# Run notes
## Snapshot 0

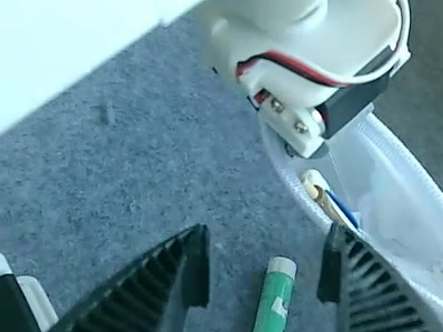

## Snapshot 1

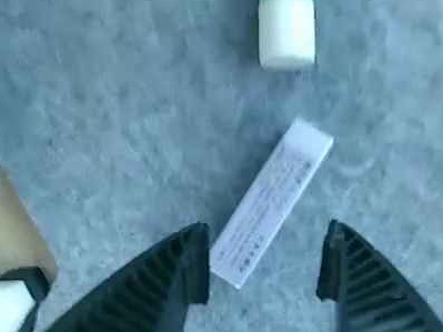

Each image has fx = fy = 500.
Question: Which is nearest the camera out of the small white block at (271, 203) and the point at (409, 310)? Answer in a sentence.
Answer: Comparing the small white block at (271, 203) with the point at (409, 310), the nearer to the camera is the point at (409, 310).

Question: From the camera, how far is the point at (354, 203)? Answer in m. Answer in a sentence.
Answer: From the viewpoint of this photo, the point at (354, 203) is 0.180 m away.

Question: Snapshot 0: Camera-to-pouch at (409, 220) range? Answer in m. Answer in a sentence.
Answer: The camera sees the pouch at (409, 220) at a depth of 0.183 m.

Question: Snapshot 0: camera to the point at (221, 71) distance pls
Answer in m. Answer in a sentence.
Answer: The point at (221, 71) appears at a camera distance of 0.152 m.

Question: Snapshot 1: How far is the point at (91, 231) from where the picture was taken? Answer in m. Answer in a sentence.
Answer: The distance between the lens and the point at (91, 231) is 0.188 m.

